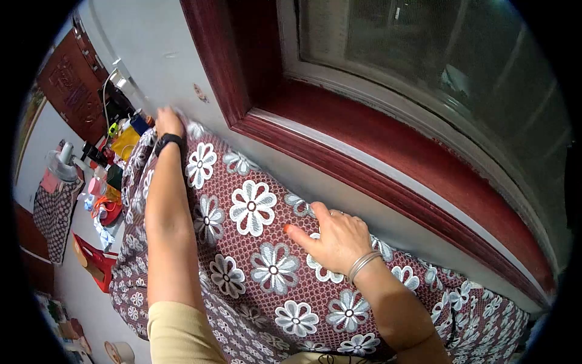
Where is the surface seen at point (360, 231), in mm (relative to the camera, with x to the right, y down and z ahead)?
(94, 64, 257)

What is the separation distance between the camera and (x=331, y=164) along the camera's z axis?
0.721 feet

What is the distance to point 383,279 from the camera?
0.210 meters

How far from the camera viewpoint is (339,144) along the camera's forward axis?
0.646ft

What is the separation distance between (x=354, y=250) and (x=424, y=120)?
0.636ft

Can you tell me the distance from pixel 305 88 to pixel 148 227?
1.003 feet

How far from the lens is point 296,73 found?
235 mm

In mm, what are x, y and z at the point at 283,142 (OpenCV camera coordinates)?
(-16, -58, 236)

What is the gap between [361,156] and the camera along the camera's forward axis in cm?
19.1

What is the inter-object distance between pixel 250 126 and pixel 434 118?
0.245 metres

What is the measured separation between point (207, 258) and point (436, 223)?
14.48 inches

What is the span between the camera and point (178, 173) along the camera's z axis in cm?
28.5

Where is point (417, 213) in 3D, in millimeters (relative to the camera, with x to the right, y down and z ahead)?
(151, 32, 196)

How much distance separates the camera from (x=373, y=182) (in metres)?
0.199

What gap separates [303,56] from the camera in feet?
0.689

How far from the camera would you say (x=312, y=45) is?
19.3cm
